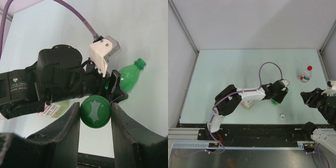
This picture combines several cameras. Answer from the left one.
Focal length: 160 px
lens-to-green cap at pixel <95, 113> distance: 5 inches
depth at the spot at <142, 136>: 3 inches
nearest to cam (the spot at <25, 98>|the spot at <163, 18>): the spot at <25, 98>
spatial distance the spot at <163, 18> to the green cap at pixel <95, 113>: 18 inches
